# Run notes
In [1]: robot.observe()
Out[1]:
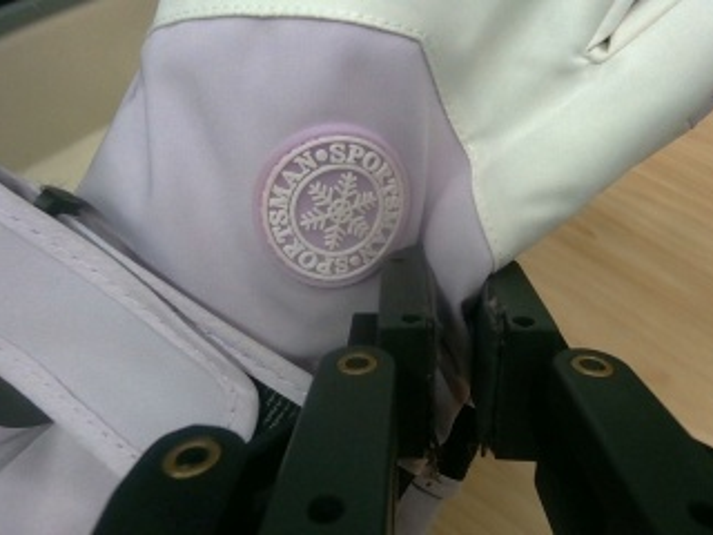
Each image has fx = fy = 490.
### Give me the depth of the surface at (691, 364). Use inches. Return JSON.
{"result_in": 9.3}

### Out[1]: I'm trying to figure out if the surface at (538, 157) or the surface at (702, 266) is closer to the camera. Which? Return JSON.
{"result": "surface at (538, 157)"}

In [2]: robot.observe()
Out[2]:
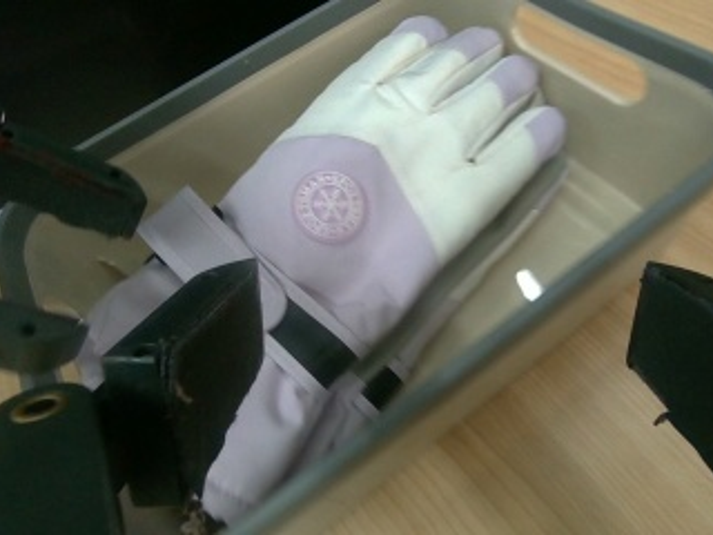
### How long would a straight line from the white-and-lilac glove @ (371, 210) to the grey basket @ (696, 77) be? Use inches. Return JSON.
{"result_in": 5.3}

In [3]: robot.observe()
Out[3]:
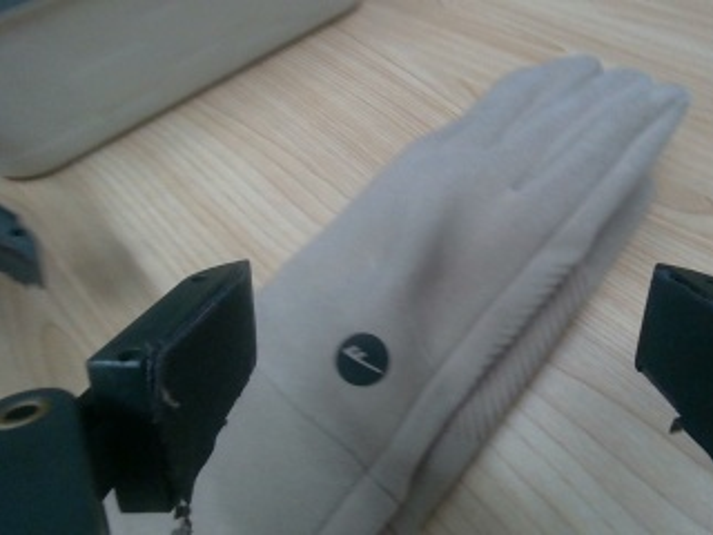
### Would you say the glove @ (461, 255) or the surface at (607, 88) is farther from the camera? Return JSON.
{"result": "surface at (607, 88)"}

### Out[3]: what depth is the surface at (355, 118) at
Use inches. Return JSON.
{"result_in": 10.0}

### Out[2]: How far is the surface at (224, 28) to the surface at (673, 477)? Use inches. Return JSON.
{"result_in": 44.5}

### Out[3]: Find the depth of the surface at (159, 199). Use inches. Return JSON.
{"result_in": 9.4}

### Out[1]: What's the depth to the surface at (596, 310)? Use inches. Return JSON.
{"result_in": 10.1}

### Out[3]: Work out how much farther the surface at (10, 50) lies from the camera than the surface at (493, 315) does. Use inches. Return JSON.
{"result_in": 3.0}

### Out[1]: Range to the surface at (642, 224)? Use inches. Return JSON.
{"result_in": 11.3}

